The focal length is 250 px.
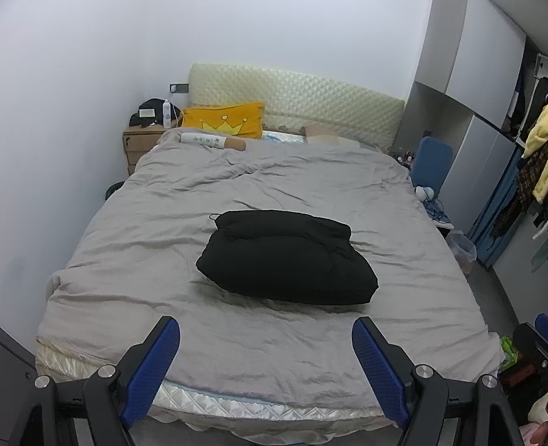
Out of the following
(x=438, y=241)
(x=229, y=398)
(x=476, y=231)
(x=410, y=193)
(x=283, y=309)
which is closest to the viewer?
(x=229, y=398)

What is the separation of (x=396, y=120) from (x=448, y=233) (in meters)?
1.106

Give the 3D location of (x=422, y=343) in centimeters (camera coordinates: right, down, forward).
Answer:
(48.1, 37.0, 64.5)

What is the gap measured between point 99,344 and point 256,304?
457 mm

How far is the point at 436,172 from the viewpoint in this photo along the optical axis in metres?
1.717

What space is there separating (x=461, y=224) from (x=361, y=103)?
5.105ft

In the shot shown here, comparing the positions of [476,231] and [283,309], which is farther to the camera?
[476,231]

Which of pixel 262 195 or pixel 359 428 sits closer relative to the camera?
pixel 359 428

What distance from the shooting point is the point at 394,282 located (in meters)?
0.837

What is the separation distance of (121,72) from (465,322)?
2.444 meters

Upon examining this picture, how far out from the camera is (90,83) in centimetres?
106.9

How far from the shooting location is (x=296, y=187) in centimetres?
134.1

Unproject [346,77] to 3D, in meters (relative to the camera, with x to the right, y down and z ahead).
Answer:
(0.615, -1.247, 1.855)

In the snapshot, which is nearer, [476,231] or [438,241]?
[438,241]

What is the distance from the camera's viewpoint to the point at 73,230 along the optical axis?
125.1 centimetres

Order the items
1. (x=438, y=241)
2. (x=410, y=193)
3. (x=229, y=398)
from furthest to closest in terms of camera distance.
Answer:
(x=410, y=193) > (x=438, y=241) > (x=229, y=398)

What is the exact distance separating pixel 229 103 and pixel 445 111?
6.362 ft

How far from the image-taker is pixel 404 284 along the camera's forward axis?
83.6 centimetres

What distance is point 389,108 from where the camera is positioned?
1.970 meters

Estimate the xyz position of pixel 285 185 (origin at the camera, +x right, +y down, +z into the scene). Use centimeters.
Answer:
(5.9, -19.7, 133.4)

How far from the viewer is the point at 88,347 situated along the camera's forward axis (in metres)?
0.470

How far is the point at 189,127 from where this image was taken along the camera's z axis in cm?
176.0

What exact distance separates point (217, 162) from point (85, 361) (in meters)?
1.237
